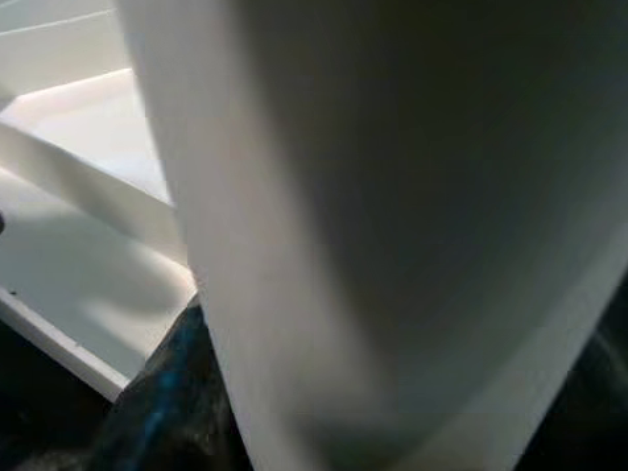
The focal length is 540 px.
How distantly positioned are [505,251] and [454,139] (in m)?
0.012

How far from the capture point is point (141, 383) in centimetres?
6.5

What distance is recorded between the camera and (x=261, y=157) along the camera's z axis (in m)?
0.043

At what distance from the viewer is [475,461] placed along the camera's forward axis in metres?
0.057

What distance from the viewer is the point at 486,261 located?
0.149ft

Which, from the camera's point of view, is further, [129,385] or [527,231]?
[129,385]

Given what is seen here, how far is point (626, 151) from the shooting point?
4.4 centimetres

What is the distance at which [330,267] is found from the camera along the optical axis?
4.7cm

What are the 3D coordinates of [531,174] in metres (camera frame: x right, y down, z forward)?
(0.017, -0.005, 0.041)

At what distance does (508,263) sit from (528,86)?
0.63 inches

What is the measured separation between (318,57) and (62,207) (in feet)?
0.561

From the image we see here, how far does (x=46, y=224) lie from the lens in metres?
0.178

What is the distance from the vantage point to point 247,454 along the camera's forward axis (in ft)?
0.213

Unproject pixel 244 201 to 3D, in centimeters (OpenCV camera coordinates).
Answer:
(-0.6, -0.3, 4.7)

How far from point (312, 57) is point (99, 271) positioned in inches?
5.52

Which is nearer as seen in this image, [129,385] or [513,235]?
[513,235]

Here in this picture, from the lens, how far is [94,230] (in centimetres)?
17.5

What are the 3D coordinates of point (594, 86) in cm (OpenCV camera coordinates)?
(2.0, -1.1, 3.8)

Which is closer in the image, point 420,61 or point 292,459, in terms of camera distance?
point 420,61
